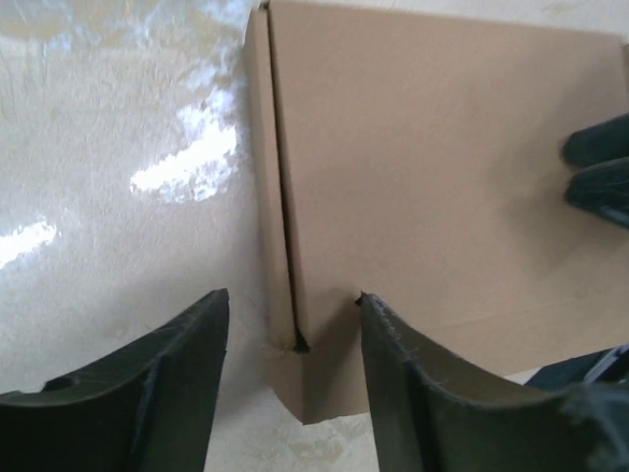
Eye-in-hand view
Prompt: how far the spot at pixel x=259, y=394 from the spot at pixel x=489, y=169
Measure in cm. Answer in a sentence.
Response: The segment joining the spot at pixel x=259, y=394 and the spot at pixel x=489, y=169 has a length of 14.2 centimeters.

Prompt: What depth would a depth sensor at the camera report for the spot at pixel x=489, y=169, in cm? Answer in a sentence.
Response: Judging by eye, the spot at pixel x=489, y=169 is 18.3 centimeters from the camera.

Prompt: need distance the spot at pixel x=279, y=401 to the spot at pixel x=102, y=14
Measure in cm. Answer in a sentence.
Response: Taking depth into account, the spot at pixel x=279, y=401 and the spot at pixel x=102, y=14 are 17.9 centimeters apart.

